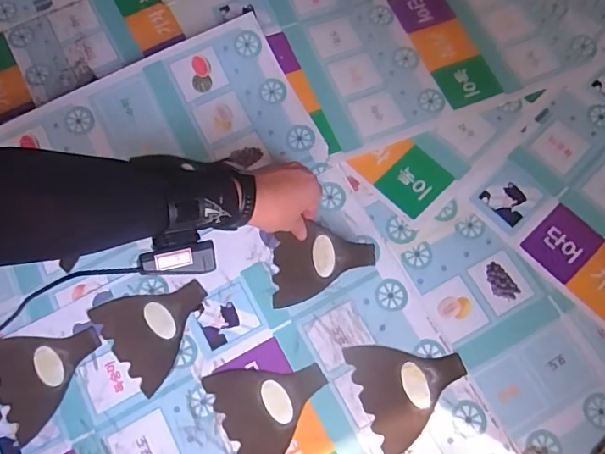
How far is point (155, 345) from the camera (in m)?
0.580
